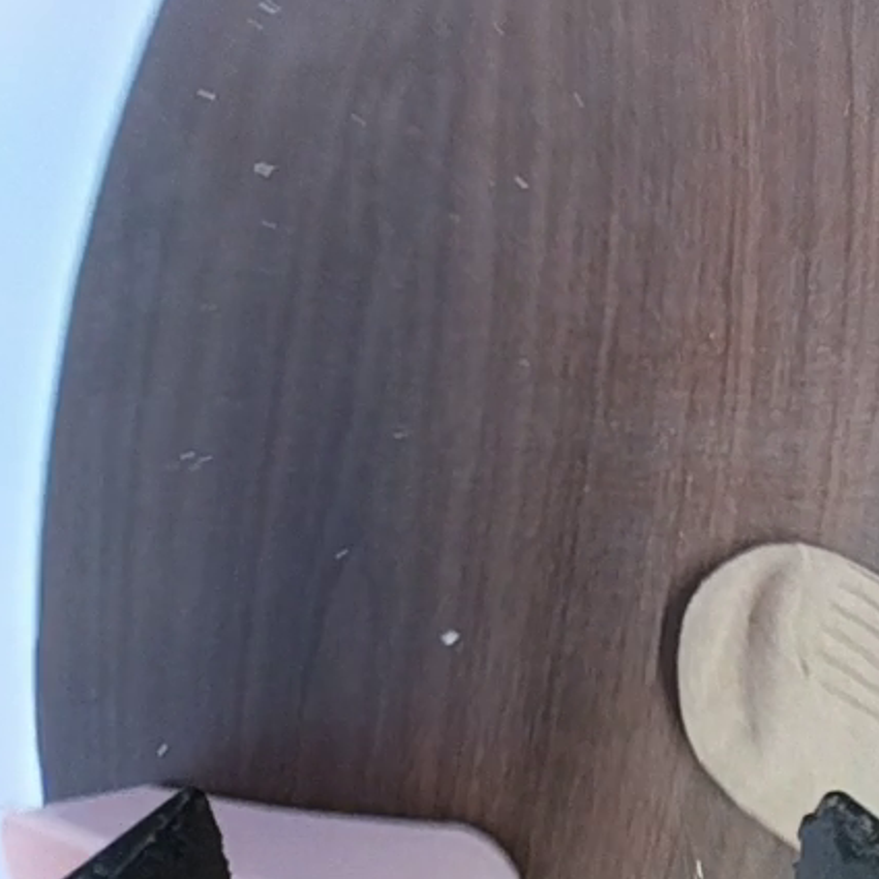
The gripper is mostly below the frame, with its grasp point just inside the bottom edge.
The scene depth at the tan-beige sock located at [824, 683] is 181 millimetres.
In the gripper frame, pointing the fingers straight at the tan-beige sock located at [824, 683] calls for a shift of 90 millimetres to the right and 41 millimetres down.
